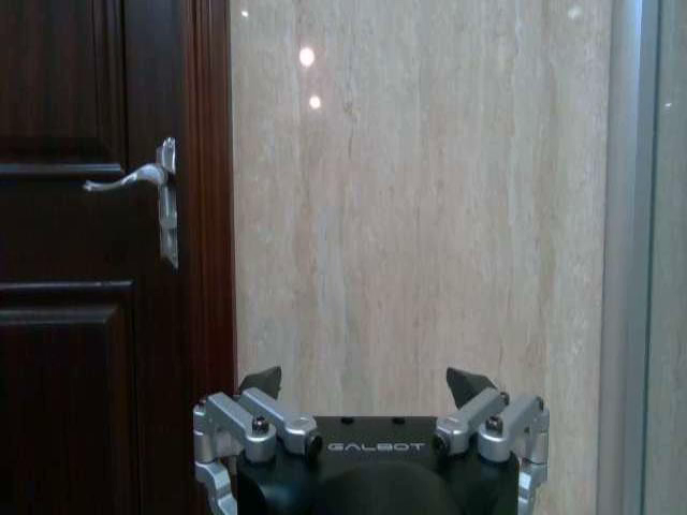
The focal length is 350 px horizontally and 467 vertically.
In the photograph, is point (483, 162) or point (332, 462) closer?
point (332, 462)

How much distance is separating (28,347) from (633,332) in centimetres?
86.0

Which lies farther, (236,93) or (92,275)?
(92,275)

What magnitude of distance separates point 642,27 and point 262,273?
1.729 feet

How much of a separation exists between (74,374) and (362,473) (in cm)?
60.5

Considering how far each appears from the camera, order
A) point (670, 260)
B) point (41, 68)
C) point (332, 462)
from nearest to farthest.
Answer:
point (332, 462) < point (670, 260) < point (41, 68)

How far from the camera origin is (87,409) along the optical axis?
0.54 m

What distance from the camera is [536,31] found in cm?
45.4

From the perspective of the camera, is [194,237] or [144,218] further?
[144,218]

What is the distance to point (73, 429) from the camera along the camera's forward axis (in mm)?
541

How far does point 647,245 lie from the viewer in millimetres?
435

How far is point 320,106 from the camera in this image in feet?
1.45

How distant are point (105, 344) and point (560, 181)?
687mm

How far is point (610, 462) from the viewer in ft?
1.53

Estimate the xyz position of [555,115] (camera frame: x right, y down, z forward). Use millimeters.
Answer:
(274, -149, 461)

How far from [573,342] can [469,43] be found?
1.091 feet

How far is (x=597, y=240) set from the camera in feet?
1.55

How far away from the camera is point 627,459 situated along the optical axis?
1.475 ft

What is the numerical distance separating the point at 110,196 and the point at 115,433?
277 millimetres

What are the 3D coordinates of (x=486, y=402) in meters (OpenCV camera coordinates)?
(0.059, 0.044, 0.148)

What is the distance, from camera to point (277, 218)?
44.6cm

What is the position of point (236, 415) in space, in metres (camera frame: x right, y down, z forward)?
(-0.044, 0.044, 0.137)

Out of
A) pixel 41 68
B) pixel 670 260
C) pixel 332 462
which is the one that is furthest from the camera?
pixel 41 68
